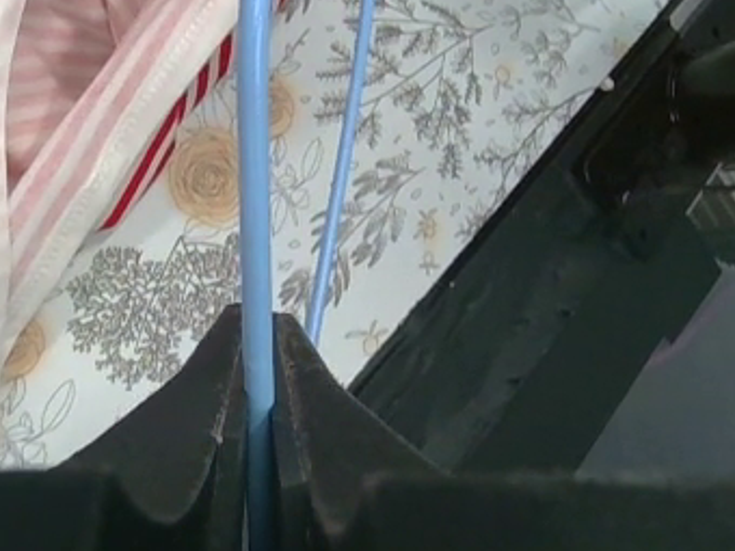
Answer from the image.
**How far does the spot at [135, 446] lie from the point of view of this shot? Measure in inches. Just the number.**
3.3

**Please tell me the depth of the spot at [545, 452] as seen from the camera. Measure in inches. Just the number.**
17.2

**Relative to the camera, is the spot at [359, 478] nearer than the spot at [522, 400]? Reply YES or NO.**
YES.

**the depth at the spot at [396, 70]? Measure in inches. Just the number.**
16.0

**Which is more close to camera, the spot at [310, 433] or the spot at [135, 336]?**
spot at [310, 433]

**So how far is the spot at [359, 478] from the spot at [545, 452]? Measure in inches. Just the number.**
14.8

